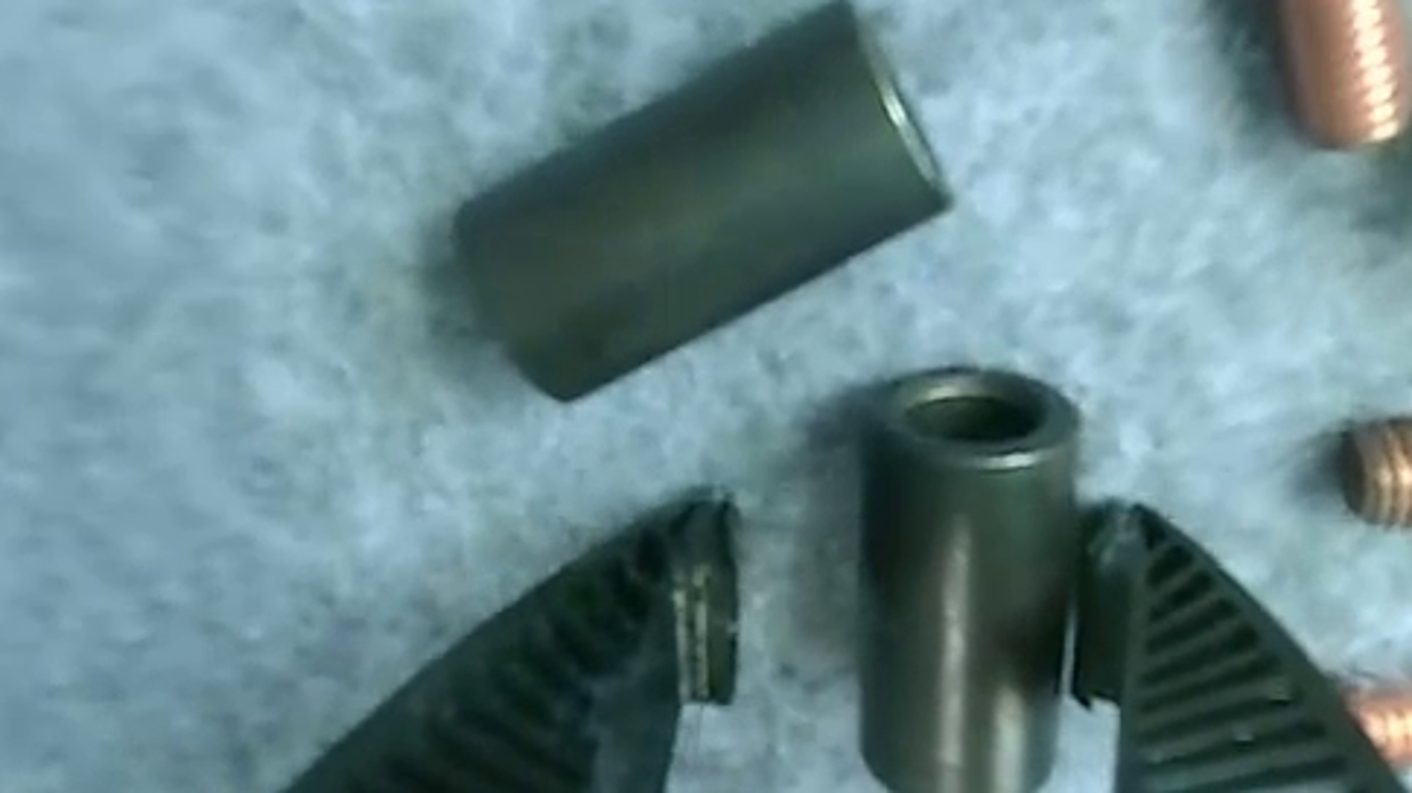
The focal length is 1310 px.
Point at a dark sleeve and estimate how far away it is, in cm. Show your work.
Location: (970, 593)
Edge pixels: (861, 588), (1071, 592)
Span in the image = √((1071 - 861)² + (592 - 588)²) = 210 px
Actual span ≈ 1.7 cm
Distance from the camera = focal length × actual span / span in the image = 1310 × 1.7 / 210 = 10.6 cm
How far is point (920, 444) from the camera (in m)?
0.10
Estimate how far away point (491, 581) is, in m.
0.12
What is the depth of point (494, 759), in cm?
9.0
